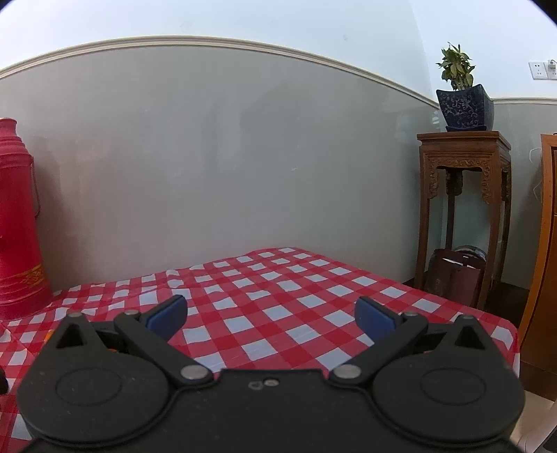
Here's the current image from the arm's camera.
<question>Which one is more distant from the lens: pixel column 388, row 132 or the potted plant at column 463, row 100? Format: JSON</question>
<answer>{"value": "pixel column 388, row 132"}</answer>
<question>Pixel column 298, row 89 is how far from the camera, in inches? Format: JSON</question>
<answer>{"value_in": 24.6}</answer>
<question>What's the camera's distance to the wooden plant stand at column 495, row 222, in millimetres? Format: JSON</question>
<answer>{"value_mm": 553}</answer>
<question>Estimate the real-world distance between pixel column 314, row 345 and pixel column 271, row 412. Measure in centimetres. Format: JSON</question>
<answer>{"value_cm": 23.6}</answer>
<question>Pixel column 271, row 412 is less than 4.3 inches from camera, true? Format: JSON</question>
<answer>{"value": true}</answer>
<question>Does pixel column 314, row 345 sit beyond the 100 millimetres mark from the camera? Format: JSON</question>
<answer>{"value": true}</answer>
